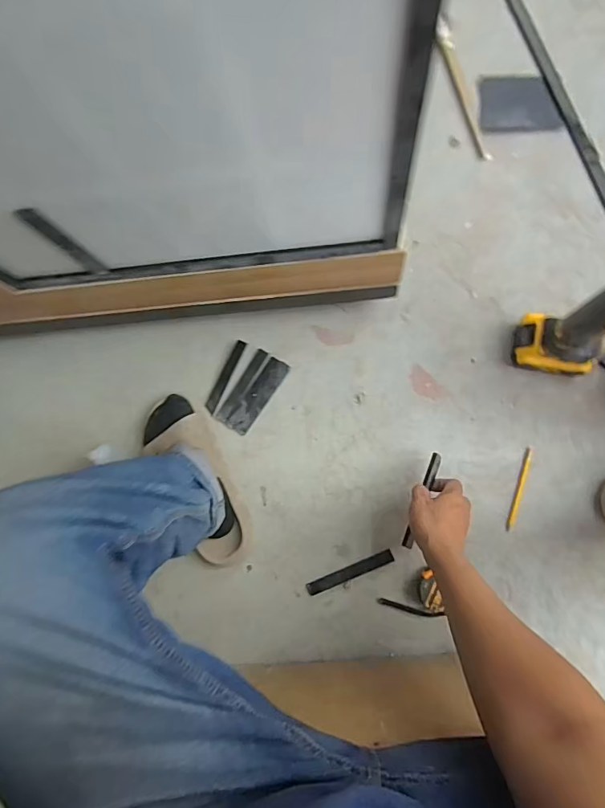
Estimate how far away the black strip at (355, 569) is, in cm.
73.5
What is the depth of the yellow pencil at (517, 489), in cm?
72.5
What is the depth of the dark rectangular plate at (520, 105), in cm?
79.5
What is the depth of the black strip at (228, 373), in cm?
80.1
